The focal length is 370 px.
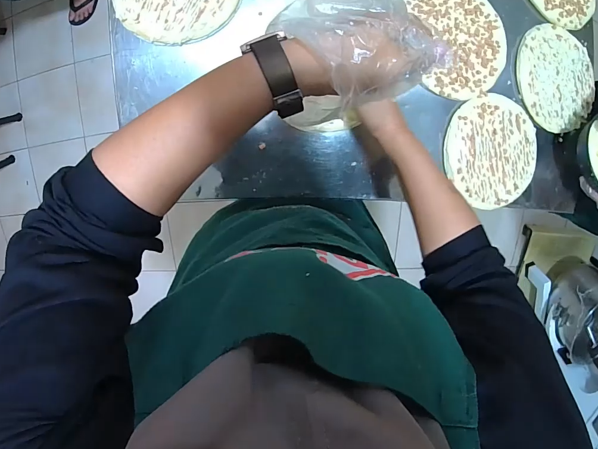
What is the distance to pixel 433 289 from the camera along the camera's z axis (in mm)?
375

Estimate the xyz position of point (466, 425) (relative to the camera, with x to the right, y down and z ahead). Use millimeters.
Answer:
(99, 109, 168)

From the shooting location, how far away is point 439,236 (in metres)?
0.380

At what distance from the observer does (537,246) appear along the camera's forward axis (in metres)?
1.420

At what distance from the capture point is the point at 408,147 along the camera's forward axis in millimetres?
390

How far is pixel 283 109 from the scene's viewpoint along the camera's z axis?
0.723 ft

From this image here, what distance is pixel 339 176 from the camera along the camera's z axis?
0.590 meters

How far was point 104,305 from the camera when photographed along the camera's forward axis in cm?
18.6

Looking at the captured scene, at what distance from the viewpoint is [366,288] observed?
0.228m

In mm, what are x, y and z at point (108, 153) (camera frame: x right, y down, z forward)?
(-124, -50, 215)

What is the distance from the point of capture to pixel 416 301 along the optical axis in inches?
10.19

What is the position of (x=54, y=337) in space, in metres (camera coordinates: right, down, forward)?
(-0.131, 0.059, 0.158)

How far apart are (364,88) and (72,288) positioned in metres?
0.208
